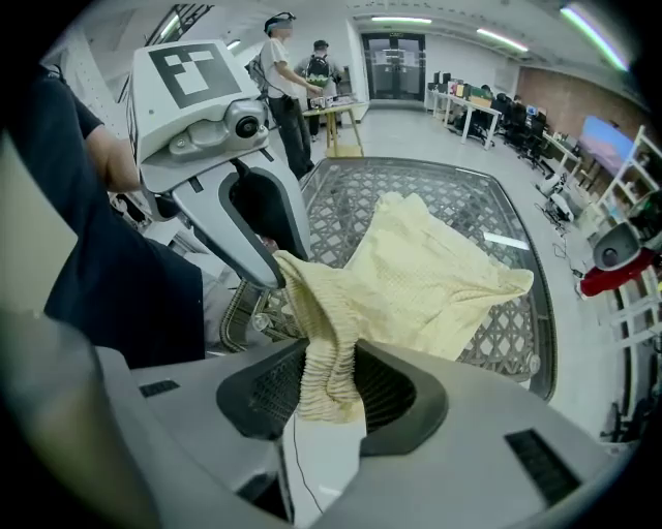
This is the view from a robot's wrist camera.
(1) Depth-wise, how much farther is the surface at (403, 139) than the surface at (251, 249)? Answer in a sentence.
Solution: Seen from the camera, the surface at (403, 139) lies further off than the surface at (251, 249) by about 194.5 cm.
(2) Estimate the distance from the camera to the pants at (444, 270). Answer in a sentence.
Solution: Along the camera's viewing axis, the pants at (444, 270) are 21.5 cm out.
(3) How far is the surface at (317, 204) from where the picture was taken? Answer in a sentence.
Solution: The camera sees the surface at (317, 204) at a depth of 38.7 cm.
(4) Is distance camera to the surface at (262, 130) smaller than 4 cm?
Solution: no
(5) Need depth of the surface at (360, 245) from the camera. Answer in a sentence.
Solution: Looking through the camera, the surface at (360, 245) is about 27.6 cm away.
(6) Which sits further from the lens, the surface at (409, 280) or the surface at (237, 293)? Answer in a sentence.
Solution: In terms of distance to the camera, between the surface at (237, 293) and the surface at (409, 280) the larger belongs to the surface at (237, 293).
